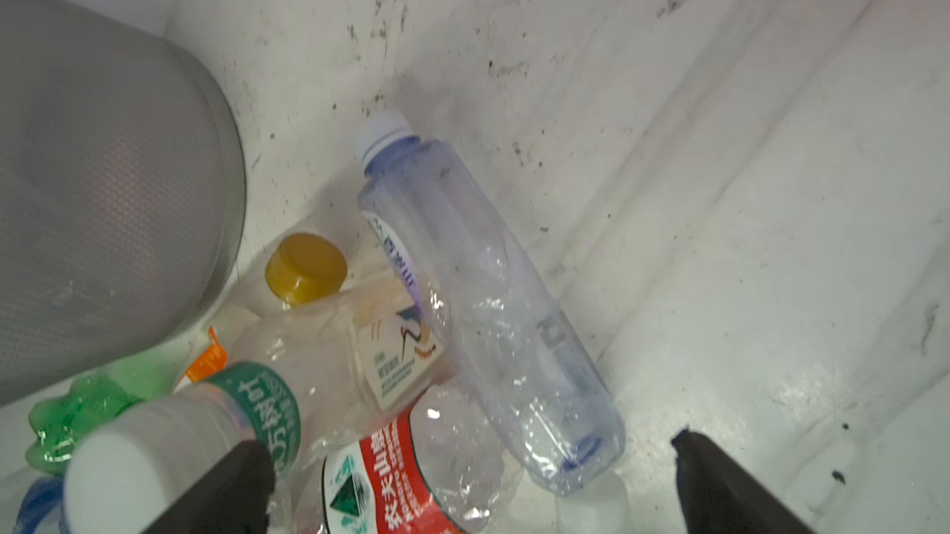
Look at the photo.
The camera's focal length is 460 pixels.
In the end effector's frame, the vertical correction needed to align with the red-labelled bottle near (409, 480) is 109 millimeters down.
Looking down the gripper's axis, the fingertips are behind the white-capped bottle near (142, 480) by 10 millimeters.
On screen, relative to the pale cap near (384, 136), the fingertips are lower.
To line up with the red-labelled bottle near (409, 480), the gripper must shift left.
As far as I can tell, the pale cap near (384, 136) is 227 millimeters from the camera.
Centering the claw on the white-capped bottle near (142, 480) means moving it 79 millimeters to the left and 21 millimeters down.
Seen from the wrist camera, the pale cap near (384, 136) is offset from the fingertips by 39 millimeters to the left.
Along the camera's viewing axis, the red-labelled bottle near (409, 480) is 203 millimeters out.
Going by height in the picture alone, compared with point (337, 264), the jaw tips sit lower.
